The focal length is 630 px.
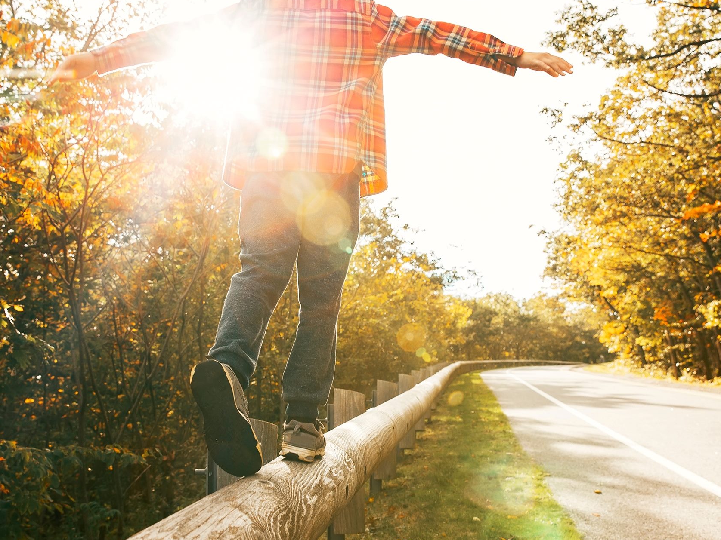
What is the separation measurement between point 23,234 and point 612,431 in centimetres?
773

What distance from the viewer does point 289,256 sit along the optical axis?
2.40 meters

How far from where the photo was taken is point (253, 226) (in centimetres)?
238

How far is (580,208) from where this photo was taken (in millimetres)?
20609

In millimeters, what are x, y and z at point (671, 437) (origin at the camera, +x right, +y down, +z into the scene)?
(3972, 2143, 7903)

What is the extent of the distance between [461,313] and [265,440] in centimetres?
3672

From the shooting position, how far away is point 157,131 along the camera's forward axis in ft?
20.1

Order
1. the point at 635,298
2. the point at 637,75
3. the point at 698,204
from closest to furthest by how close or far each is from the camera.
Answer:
the point at 637,75 < the point at 698,204 < the point at 635,298

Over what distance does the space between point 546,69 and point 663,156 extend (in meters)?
15.9

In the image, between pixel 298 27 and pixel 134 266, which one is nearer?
pixel 298 27

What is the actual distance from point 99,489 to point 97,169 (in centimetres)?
354

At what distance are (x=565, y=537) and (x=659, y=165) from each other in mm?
15077

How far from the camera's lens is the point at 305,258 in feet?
8.22

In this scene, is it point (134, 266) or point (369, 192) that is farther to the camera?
point (134, 266)

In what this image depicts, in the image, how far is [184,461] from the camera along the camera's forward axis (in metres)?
8.20

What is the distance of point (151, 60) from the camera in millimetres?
2406

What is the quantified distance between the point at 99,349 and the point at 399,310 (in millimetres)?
13172

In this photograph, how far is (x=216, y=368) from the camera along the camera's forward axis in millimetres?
1962

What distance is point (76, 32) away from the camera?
5983 mm

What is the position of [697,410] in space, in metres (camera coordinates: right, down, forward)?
(5.88, 2.46, 10.79)

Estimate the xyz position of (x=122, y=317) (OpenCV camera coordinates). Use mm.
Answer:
(-2845, 565, 7627)

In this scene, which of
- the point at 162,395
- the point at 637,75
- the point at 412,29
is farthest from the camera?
the point at 637,75

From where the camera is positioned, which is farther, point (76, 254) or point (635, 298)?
point (635, 298)
